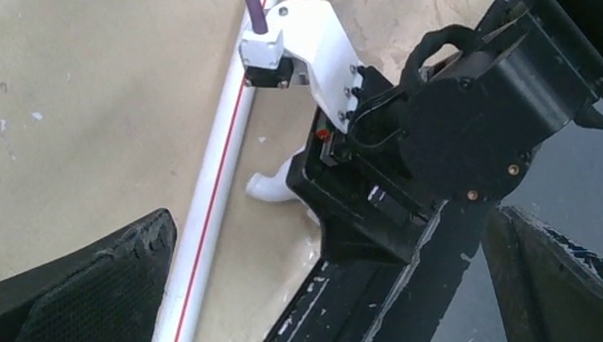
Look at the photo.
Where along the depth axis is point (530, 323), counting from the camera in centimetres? 11.5 centimeters or so.
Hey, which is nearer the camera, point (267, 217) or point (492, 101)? Point (492, 101), it seems.
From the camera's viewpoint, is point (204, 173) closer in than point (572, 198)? yep
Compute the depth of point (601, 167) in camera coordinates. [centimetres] 56.6 centimeters or so.
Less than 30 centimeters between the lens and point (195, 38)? nope
